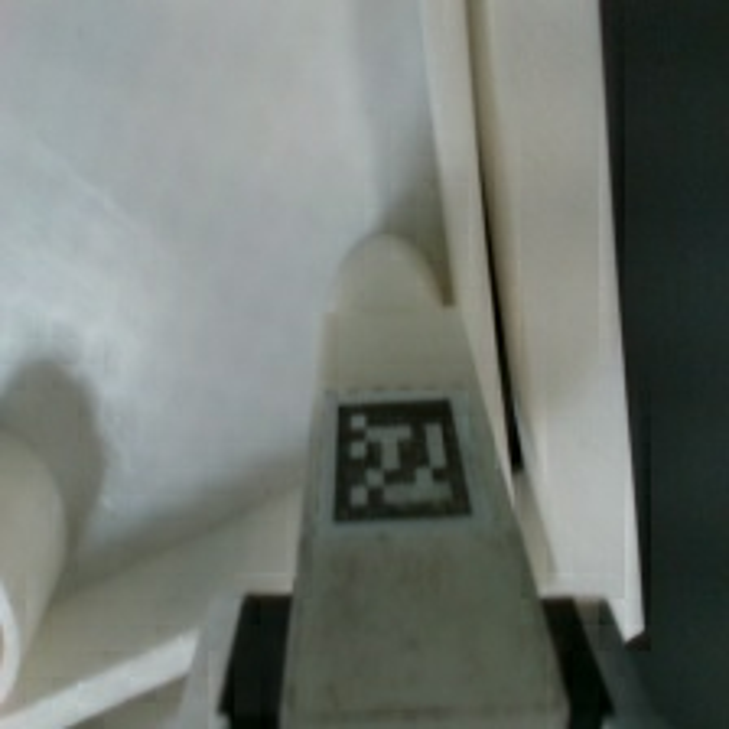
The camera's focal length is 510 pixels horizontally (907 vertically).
The depth of the spot at pixel (245, 450) is 14.6 centimetres.
The segment joining the spot at pixel (675, 92) and the spot at pixel (610, 323) has a length of 4.3 centimetres.
Of the two, the spot at pixel (92, 606) and the spot at pixel (408, 34), the farther is the spot at pixel (92, 606).
In this image, the depth of the spot at pixel (610, 323) is roughly 11.2 centimetres.
The depth of the spot at pixel (532, 418) is 11.8 centimetres.
The spot at pixel (343, 125) has a depth from the camera of 12.7 centimetres.
In this image, the depth of the spot at pixel (675, 92) is roughly 12.8 centimetres.
